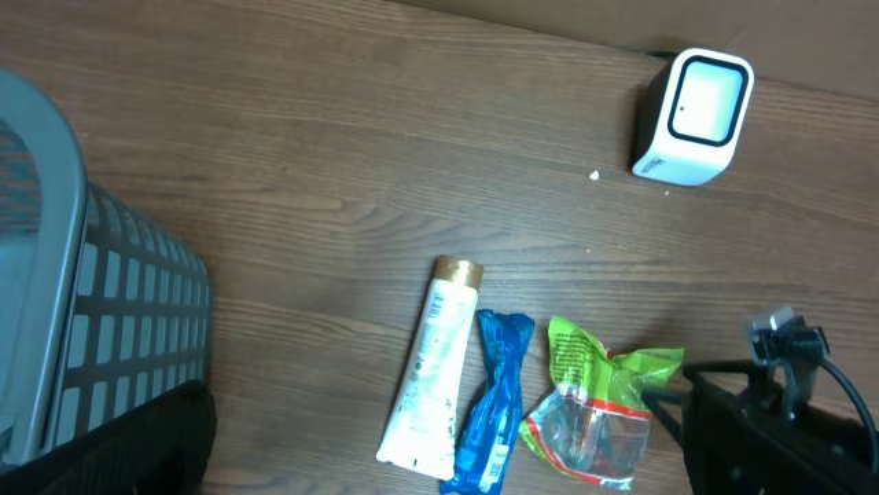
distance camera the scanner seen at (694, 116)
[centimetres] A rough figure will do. Close to 46 cm.
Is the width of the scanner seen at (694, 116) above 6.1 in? No
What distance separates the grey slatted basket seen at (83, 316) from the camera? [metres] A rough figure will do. The depth is 0.23 m.
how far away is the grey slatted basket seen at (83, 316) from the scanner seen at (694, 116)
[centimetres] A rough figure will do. Best guess: 53 cm.
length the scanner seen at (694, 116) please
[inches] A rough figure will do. About 6 in.
